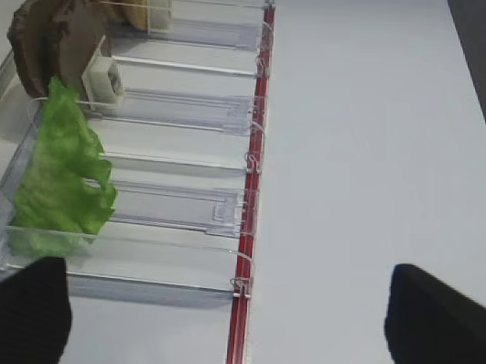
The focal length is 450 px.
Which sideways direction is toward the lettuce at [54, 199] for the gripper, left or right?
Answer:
left
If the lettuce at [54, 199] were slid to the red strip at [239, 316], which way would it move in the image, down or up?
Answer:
down
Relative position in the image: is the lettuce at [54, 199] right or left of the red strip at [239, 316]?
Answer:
left
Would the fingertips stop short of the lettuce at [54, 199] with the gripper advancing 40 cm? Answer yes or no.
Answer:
no
